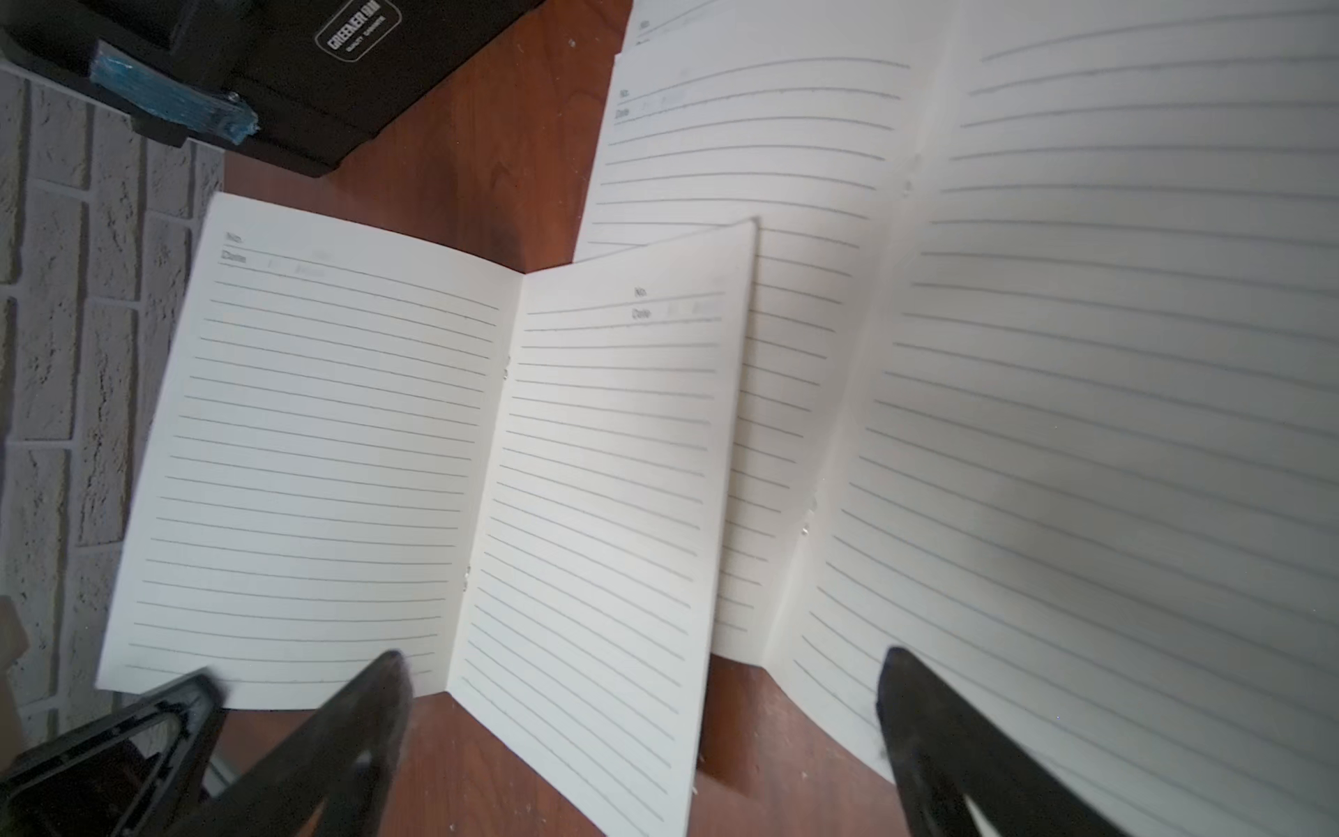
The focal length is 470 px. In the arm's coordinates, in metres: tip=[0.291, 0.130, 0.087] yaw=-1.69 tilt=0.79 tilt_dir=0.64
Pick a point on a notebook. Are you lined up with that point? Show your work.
Notebook: at (439, 455)
Spot straight below the gripper: (774, 595)
Gap right in the image ≈ -0.157 m
Gap up in the image ≈ 0.041 m
Image right, in the arm's axes = (cos(yaw), sin(yaw)) = (cos(-1.69), sin(-1.69)) = (-0.119, -0.993)
Image up, in the arm's axes = (-sin(yaw), cos(yaw)) = (0.993, -0.119)
Move = gap right · image right + gap up · image up = -0.157 · (-0.119, -0.993) + 0.041 · (0.993, -0.119) = (0.059, 0.151) m
Target = tip + move = (0.291, 0.130) + (0.059, 0.151) = (0.350, 0.281) m
Distance to move = √(0.059² + 0.151²) = 0.162 m
Lined up (within 0.02 m)? 0.162 ≥ 0.02, so no
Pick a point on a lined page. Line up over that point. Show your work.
Lined page: at (295, 556)
Spot straight below the gripper: (774, 595)
Gap right in the image ≈ -0.187 m
Gap up in the image ≈ 0.000 m
Image right, in the arm's axes = (cos(yaw), sin(yaw)) = (cos(-1.69), sin(-1.69)) = (-0.119, -0.993)
Image up, in the arm's axes = (-sin(yaw), cos(yaw)) = (0.993, -0.119)
Move = gap right · image right + gap up · image up = -0.187 · (-0.119, -0.993) + 0.000 · (0.993, -0.119) = (0.022, 0.186) m
Target = tip + move = (0.291, 0.130) + (0.022, 0.186) = (0.313, 0.316) m
Distance to move = √(0.022² + 0.186²) = 0.187 m
Lined up to begin with (within 0.02 m)? 0.187 ≥ 0.02, so no
